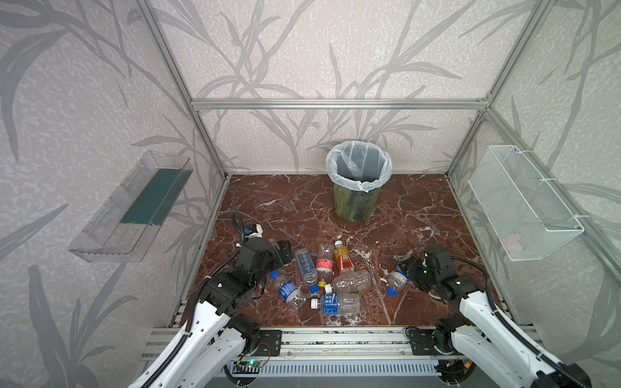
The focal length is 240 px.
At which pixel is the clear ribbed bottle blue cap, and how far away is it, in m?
(307, 264), 0.865 m
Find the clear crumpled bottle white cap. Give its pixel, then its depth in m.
(361, 280), 0.831 m
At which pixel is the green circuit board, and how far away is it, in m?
(253, 362), 0.719 m
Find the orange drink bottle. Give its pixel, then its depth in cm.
(345, 262), 86.6 cm
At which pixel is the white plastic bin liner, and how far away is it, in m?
(363, 166), 1.039 m
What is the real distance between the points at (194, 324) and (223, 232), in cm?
59.9
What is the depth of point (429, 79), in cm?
92.4
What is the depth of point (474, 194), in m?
0.896
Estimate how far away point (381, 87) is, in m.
0.951
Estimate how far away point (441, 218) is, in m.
1.069
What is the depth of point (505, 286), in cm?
91.4
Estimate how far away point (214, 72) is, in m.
0.890
